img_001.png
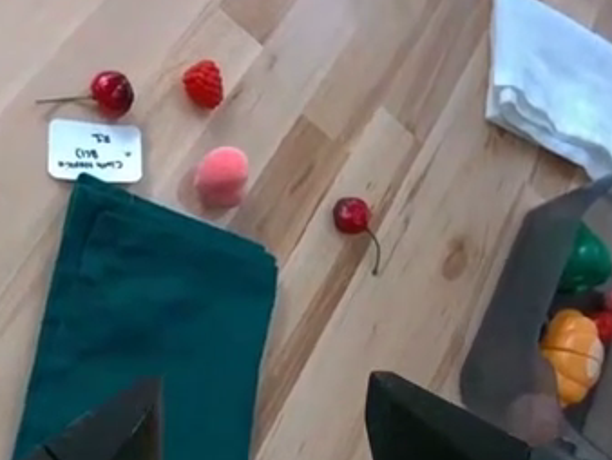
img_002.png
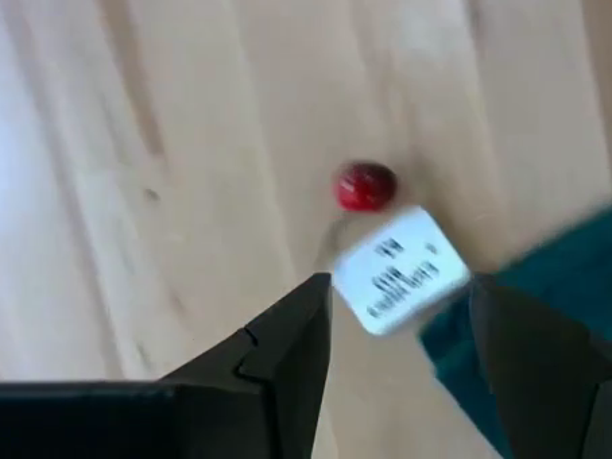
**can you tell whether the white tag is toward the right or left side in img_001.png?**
left

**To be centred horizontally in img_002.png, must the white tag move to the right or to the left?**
left

